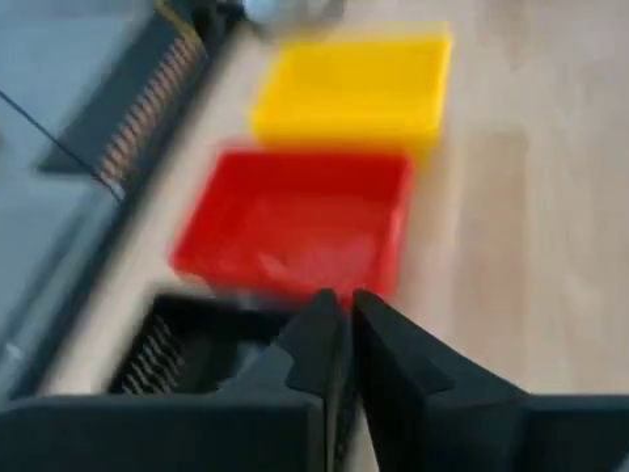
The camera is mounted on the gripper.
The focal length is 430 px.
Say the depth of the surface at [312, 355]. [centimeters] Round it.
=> 7 cm.
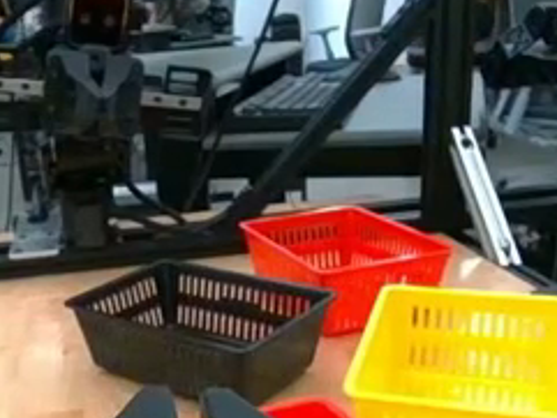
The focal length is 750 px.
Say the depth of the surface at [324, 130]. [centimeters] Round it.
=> 76 cm.
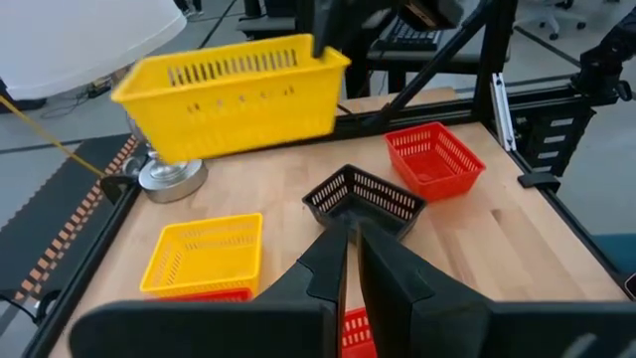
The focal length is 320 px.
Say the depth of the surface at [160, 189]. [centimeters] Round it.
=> 59 cm.
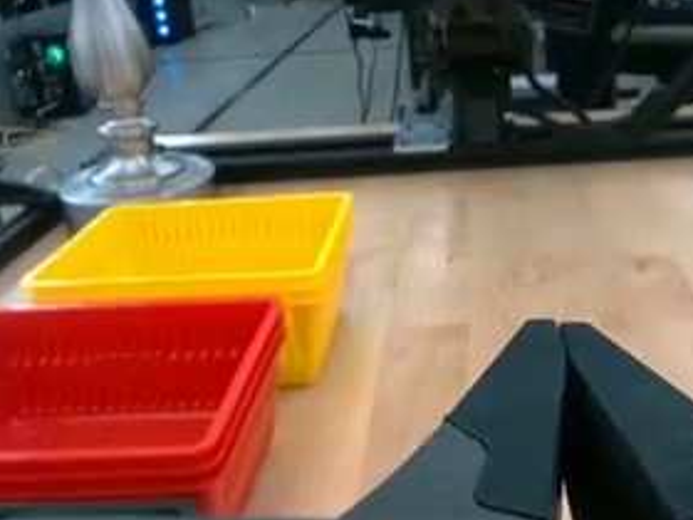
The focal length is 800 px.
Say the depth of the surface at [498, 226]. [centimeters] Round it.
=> 59 cm.
